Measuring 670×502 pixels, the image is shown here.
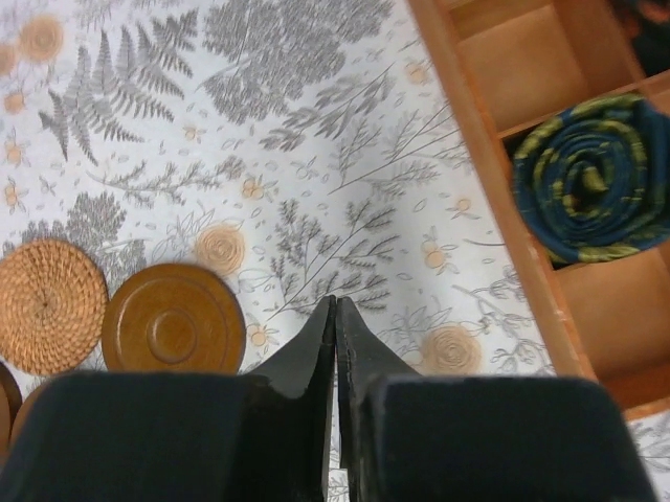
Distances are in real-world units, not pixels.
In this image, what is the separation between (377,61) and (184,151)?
15.9cm

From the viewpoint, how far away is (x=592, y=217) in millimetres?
234

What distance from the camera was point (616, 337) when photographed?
26.2 centimetres

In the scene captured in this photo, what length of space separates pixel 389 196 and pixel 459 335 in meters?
0.107

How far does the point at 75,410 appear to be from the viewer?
0.032 metres

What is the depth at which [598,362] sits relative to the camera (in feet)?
0.862

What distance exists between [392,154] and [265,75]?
114 millimetres

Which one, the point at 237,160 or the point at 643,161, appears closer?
the point at 643,161

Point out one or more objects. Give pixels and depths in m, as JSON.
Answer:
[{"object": "dark coaster", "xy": [173, 320], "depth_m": 0.302}]

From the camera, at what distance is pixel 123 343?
30.2 cm

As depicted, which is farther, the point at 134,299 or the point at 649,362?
the point at 134,299

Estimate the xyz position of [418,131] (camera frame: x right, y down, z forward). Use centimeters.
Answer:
(5.6, -8.8, 28.9)

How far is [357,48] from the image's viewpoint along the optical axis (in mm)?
298

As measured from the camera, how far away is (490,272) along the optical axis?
27.8 cm

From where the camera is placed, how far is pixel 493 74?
0.279 m

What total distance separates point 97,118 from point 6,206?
0.106 meters

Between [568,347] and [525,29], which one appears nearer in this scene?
[568,347]

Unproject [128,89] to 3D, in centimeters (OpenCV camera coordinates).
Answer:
(-16.7, -13.2, 32.2)
